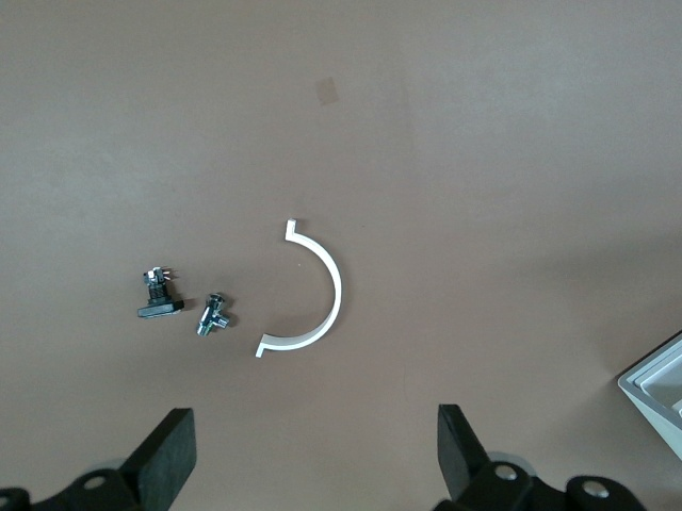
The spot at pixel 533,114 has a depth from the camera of 51.1 centimeters.
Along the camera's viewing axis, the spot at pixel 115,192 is 54.1 centimeters out.
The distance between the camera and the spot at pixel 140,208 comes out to 54.5 centimeters.
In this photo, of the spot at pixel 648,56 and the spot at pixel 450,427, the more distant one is the spot at pixel 648,56.
